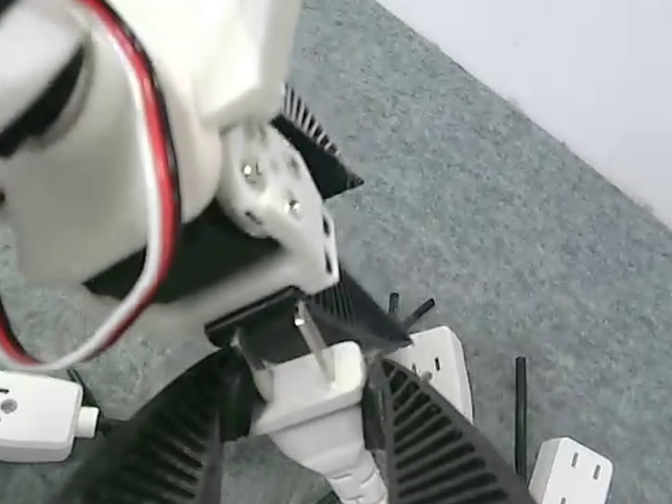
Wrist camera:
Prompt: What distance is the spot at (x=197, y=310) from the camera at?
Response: Somewhere near 4.7 inches.

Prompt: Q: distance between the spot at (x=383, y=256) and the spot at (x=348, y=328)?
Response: Best guess: 8.3 inches.

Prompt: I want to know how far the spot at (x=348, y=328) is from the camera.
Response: It's 5.5 inches away.

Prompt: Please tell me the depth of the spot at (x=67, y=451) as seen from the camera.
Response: It's about 9.3 inches away.

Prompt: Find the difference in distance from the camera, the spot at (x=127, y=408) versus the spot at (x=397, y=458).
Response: Roughly 6.6 inches farther from the camera.

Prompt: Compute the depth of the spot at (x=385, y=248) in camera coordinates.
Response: Approximately 13.9 inches.

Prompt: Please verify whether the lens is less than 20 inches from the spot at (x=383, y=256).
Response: yep

